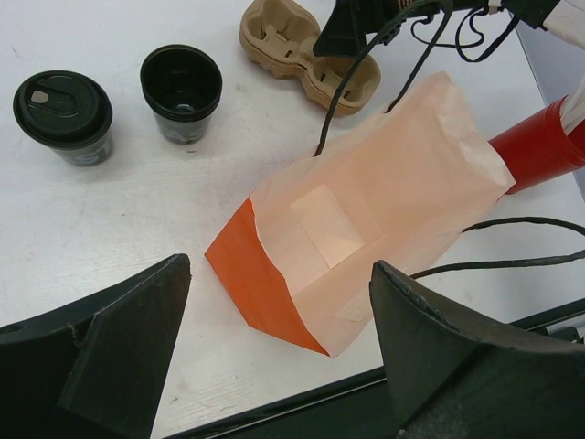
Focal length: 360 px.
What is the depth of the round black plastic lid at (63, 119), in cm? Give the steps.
Actual span ≈ 8.1 cm
Endpoints: (63, 70), (63, 148)
Apparent span = 148 - 70 = 78 px
Distance = focal length * actual span / apparent span = 360 * 8.1 / 78 = 37.4 cm
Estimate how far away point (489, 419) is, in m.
0.06
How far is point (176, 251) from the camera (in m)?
0.46
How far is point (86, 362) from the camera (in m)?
0.08
